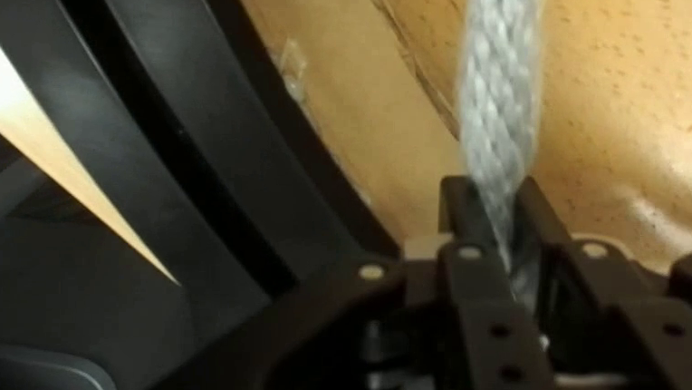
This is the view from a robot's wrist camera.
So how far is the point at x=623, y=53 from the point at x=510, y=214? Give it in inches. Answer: It's about 4 inches.
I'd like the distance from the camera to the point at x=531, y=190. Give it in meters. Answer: Around 0.16 meters.
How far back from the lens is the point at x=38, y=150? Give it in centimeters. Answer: Close to 29 centimeters.
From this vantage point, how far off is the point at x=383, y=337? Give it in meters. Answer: About 0.12 meters.
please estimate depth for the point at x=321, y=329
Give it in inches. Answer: 4 inches.
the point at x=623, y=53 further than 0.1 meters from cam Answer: yes
